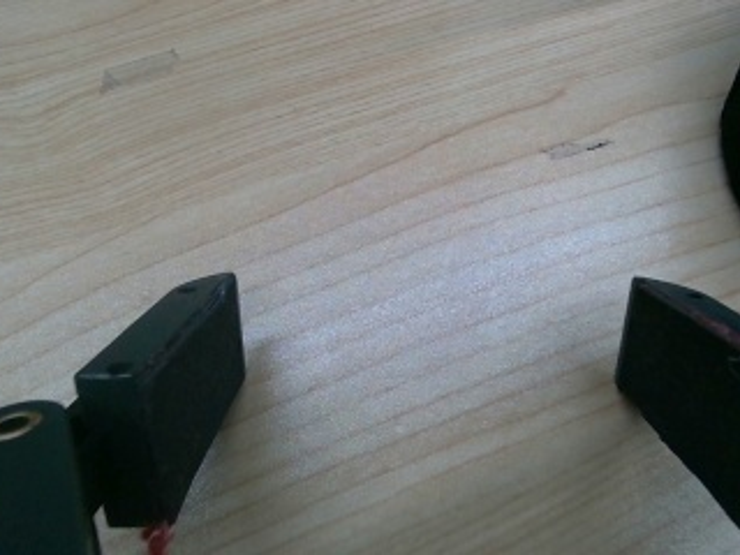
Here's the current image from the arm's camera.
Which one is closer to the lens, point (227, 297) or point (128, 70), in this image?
Point (227, 297)
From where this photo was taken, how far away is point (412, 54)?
Approximately 0.150 m
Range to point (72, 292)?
Approximately 0.114 m
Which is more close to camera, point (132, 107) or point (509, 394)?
Point (509, 394)
